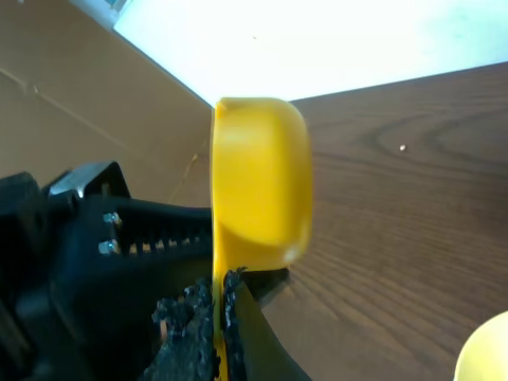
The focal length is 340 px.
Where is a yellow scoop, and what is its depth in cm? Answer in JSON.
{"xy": [260, 149], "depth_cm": 10.1}
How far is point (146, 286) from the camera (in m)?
0.109
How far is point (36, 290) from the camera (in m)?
0.098
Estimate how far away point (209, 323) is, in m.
0.076
